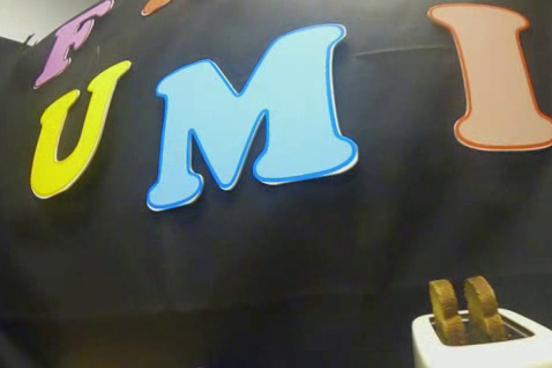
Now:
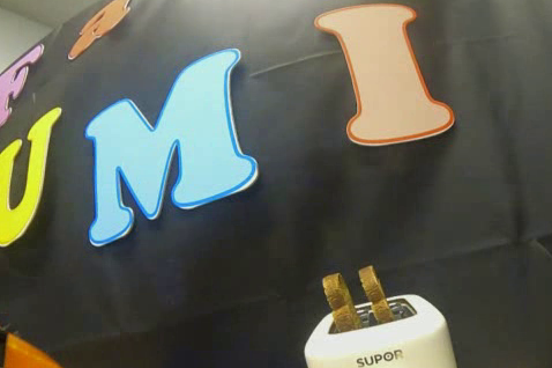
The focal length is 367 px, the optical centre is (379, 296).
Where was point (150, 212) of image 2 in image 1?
[225, 182]
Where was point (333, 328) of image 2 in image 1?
[444, 338]
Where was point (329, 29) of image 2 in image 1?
[442, 22]
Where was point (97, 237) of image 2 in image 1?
[156, 202]
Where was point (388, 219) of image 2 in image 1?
[486, 227]
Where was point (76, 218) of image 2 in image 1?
[134, 178]
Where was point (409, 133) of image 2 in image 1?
[515, 143]
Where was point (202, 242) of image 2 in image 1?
[280, 222]
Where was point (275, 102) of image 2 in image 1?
[379, 87]
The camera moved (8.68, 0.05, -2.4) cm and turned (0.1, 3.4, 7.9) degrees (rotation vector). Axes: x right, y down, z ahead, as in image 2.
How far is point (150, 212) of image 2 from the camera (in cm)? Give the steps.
Same point in image 1: (225, 182)
Lens distortion: too large to triangulate
Depth by eye ~ 48.7 cm
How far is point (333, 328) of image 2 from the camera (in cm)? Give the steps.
Same point in image 1: (444, 338)
Lens distortion: too large to triangulate
Depth by eye ~ 36.9 cm
